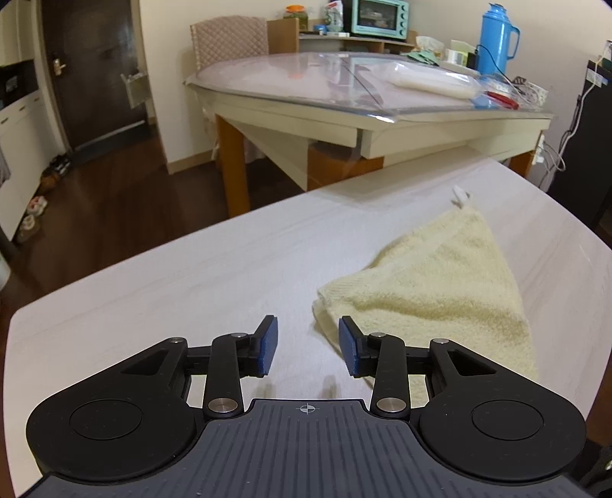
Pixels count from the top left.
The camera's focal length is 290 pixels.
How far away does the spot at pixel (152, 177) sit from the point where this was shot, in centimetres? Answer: Around 167.6 centimetres.
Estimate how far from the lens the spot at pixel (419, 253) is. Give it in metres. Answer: Around 0.267 metres.
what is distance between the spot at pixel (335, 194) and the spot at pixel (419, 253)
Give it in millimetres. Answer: Around 127 millimetres.
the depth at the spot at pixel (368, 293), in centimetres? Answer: Around 22.4 centimetres.
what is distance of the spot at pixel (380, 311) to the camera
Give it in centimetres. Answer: Around 21.8 centimetres.
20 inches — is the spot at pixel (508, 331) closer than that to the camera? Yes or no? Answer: Yes.
